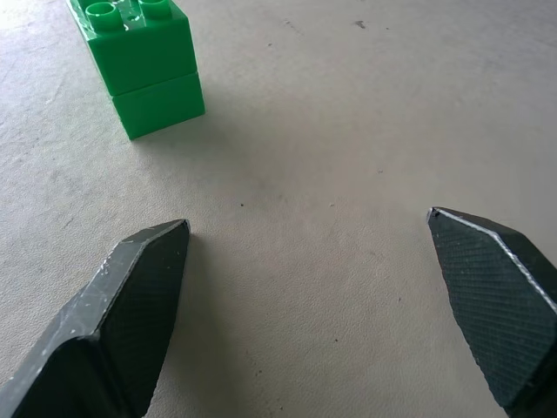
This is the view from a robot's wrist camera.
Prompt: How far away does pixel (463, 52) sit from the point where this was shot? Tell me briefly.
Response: Depth: 17.9 cm.

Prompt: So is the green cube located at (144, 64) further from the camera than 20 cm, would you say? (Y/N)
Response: N

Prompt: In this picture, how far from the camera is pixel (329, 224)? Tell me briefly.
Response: Around 10.9 cm.

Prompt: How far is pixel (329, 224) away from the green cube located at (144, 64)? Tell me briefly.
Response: About 7.9 cm, straight-line.

